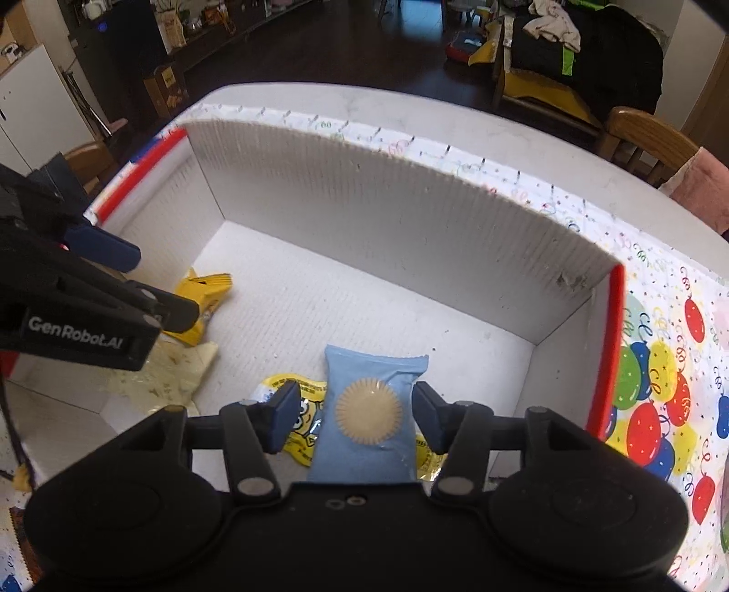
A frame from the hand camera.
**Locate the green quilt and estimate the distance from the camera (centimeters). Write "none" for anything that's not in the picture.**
none

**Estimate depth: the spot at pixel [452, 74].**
about 173.1 cm

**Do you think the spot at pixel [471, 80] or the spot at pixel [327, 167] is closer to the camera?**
the spot at pixel [327, 167]

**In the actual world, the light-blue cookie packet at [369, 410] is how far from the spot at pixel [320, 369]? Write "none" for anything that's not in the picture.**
about 5.4 cm

